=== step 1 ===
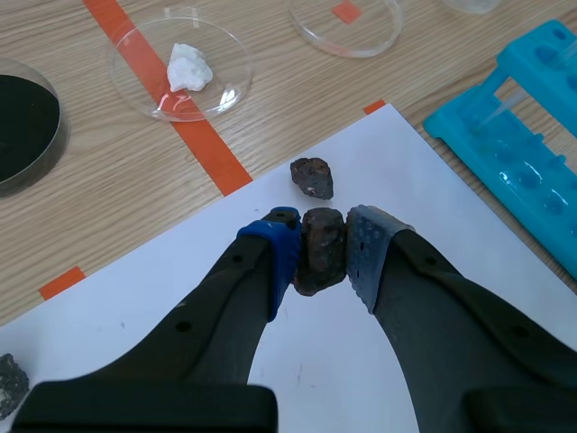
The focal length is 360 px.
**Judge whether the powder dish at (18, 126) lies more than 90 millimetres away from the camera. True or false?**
True

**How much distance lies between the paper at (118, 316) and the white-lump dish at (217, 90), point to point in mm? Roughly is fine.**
150 millimetres

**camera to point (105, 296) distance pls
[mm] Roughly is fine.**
171 millimetres

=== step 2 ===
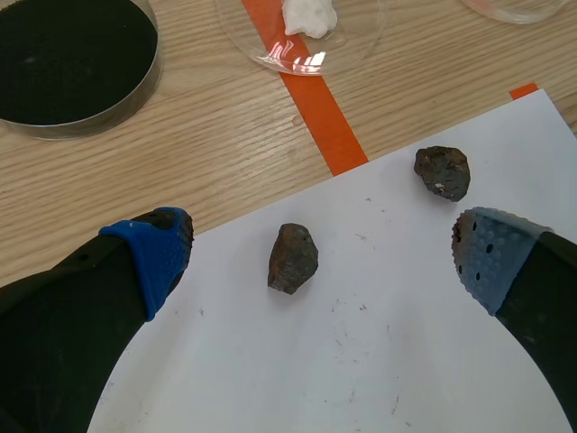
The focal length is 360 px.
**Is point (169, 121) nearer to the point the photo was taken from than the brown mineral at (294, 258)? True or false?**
False

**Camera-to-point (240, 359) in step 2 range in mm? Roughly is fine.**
141 millimetres

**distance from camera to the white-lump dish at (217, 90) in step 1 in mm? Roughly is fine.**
232 millimetres

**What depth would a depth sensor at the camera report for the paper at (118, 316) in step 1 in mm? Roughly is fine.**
169 millimetres

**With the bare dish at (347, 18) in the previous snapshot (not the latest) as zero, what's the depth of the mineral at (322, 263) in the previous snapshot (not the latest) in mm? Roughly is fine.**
-135 millimetres

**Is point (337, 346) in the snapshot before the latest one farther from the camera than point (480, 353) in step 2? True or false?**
True

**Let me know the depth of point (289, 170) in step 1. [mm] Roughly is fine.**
217 millimetres

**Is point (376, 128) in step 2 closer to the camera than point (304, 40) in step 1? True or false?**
True

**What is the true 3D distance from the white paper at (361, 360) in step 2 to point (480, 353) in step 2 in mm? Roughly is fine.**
55 millimetres

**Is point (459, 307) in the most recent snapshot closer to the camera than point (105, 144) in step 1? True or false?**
True

